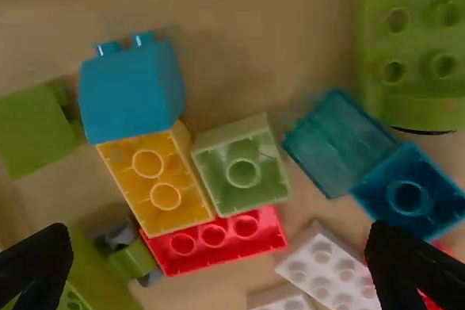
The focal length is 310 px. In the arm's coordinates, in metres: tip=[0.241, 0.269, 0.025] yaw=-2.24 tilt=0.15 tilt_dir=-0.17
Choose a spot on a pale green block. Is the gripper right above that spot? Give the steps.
Pale green block: pixel (243, 167)
Spot straight below the gripper: (225, 182)
Error right in the picture ≈ 0.007 m
Error up in the picture ≈ 0.006 m
Picture right, in the arm's axes = (cos(yaw), sin(yaw)) = (cos(-2.24), sin(-2.24)) = (-0.620, -0.784)
Picture up, in the arm's axes = (-sin(yaw), cos(yaw)) = (0.784, -0.620)
Move = error right × picture right + error up × picture up = 0.007 × (-0.620, -0.784) + 0.006 × (0.784, -0.620) = (0.000, -0.009) m
New position = tip + move = (0.241, 0.269) + (0.000, -0.009) = (0.241, 0.260) m
Length of the move = √(0.000² + (-0.009)²) = 0.009 m
Lined up (within 0.02 m)? 0.009 < 0.02, so yes
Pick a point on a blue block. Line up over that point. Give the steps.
Blue block: pixel (128, 93)
Spot straight below the gripper: (225, 182)
Error right in the picture ≈ -0.035 m
Error up in the picture ≈ 0.039 m
Picture right, in the arm's axes = (cos(yaw), sin(yaw)) = (cos(-2.24), sin(-2.24)) = (-0.620, -0.784)
Picture up, in the arm's axes = (-sin(yaw), cos(yaw)) = (0.784, -0.620)
Move = error right × picture right + error up × picture up = -0.035 × (-0.620, -0.784) + 0.039 × (0.784, -0.620) = (0.052, 0.003) m
New position = tip + move = (0.241, 0.269) + (0.052, 0.003) = (0.293, 0.272) m
Length of the move = √(0.052² + 0.003²) = 0.052 m
Lined up before moving (within 0.02 m)? 0.052 ≥ 0.02, so no
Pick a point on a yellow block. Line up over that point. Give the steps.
Yellow block: pixel (149, 176)
Spot straight below the gripper: (225, 182)
Error right in the picture ≈ -0.032 m
Error up in the picture ≈ 0.003 m
Picture right, in the arm's axes = (cos(yaw), sin(yaw)) = (cos(-2.24), sin(-2.24)) = (-0.620, -0.784)
Picture up, in the arm's axes = (-sin(yaw), cos(yaw)) = (0.784, -0.620)
Move = error right × picture right + error up × picture up = -0.032 × (-0.620, -0.784) + 0.003 × (0.784, -0.620) = (0.022, 0.023) m
New position = tip + move = (0.241, 0.269) + (0.022, 0.023) = (0.263, 0.292) m
Length of the move = √(0.022² + 0.023²) = 0.032 m
Lined up before moving (within 0.02 m)? 0.032 ≥ 0.02, so no
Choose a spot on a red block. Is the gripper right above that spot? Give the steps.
Red block: pixel (215, 239)
Spot straight below the gripper: (225, 182)
Error right in the picture ≈ -0.005 m
Error up in the picture ≈ -0.039 m
Picture right, in the arm's axes = (cos(yaw), sin(yaw)) = (cos(-2.24), sin(-2.24)) = (-0.620, -0.784)
Picture up, in the arm's axes = (-sin(yaw), cos(yaw)) = (0.784, -0.620)
Move = error right × picture right + error up × picture up = -0.005 × (-0.620, -0.784) + (-0.039) × (0.784, -0.620) = (-0.027, 0.028) m
New position = tip + move = (0.241, 0.269) + (-0.027, 0.028) = (0.214, 0.297) m
Length of the move = √((-0.027)² + 0.028²) = 0.039 m
Lined up (within 0.02 m)? 0.039 ≥ 0.02, so no
